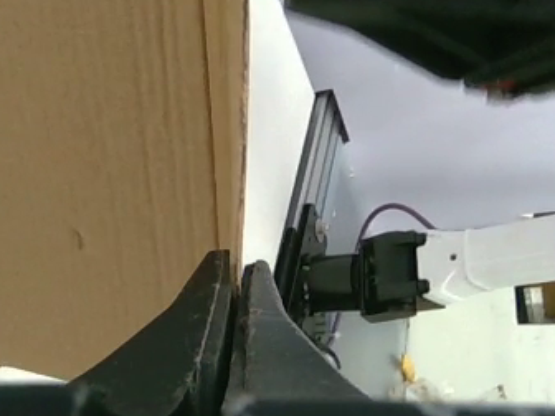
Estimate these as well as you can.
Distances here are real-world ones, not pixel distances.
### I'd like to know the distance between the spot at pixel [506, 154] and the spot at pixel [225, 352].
88.9 cm

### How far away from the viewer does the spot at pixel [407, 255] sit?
65.5 cm

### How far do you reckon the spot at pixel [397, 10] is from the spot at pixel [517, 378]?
232.6 cm

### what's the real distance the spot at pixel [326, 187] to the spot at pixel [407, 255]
21.4 cm

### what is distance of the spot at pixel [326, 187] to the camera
84.5 cm

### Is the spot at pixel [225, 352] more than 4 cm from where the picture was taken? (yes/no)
yes

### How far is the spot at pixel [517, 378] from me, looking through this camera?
230.4 cm

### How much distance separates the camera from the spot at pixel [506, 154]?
91.5 cm

